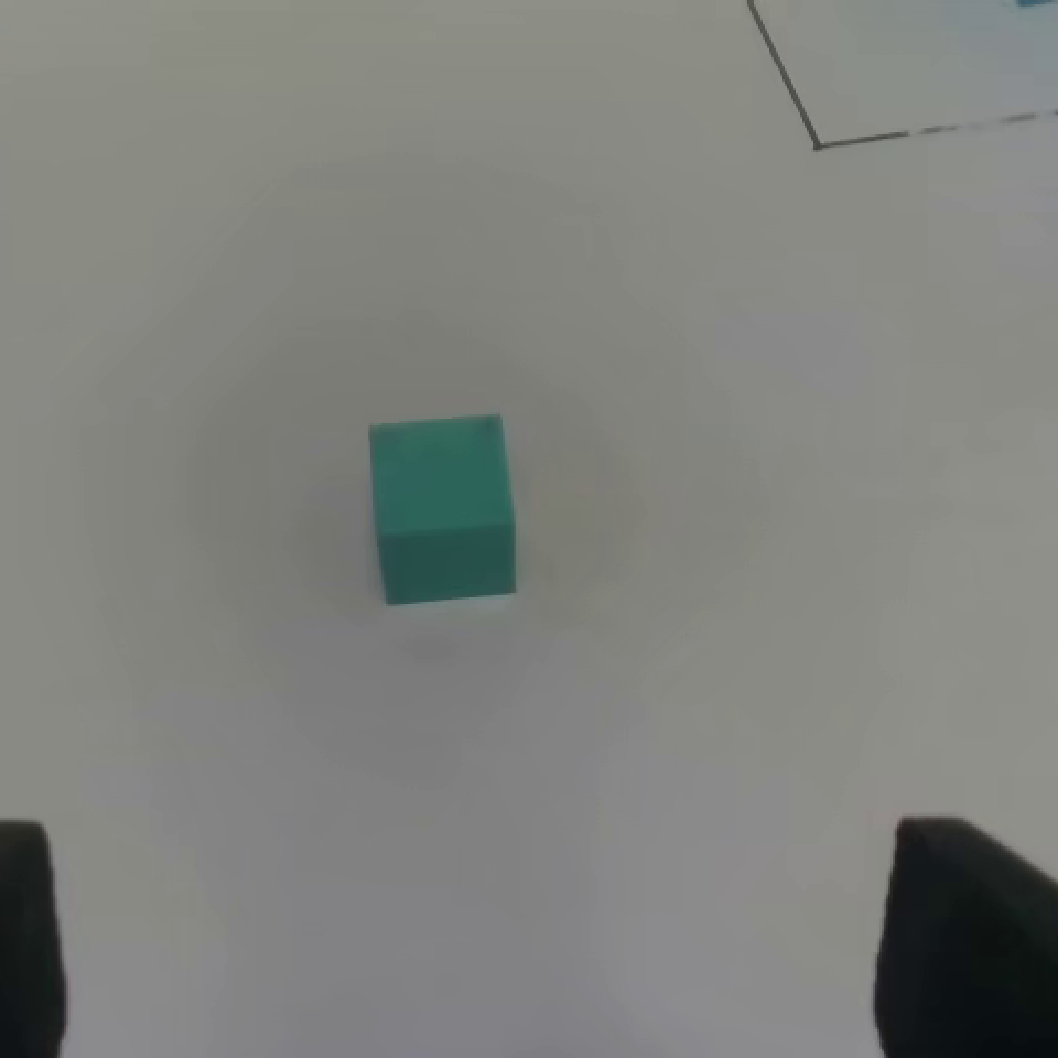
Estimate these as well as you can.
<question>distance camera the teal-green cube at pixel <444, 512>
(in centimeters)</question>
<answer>About 38.1 cm.</answer>
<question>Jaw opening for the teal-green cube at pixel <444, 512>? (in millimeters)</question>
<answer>About 40 mm.</answer>
